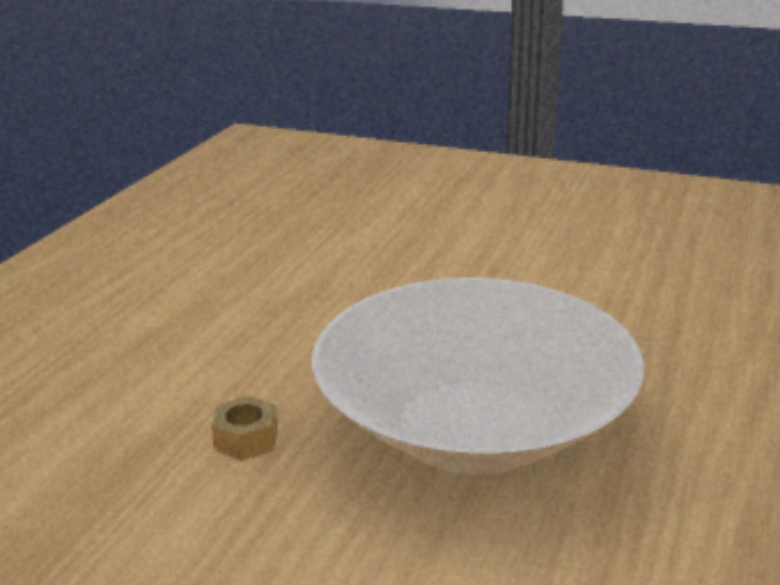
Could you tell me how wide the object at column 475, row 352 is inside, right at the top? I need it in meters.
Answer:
0.199 metres.
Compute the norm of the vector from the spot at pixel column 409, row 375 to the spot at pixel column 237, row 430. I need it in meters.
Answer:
0.128 metres.
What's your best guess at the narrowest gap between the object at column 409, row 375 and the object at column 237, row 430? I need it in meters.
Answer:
0.046 metres.
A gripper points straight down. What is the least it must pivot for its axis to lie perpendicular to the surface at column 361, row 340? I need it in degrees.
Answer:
48°.
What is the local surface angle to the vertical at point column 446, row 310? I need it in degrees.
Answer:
42°.
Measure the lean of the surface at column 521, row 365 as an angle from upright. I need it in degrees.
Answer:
45°.
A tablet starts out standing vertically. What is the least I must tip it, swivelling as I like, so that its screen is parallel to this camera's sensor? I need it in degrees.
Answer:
28°.
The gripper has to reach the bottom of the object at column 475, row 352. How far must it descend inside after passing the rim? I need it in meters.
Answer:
0.055 metres.
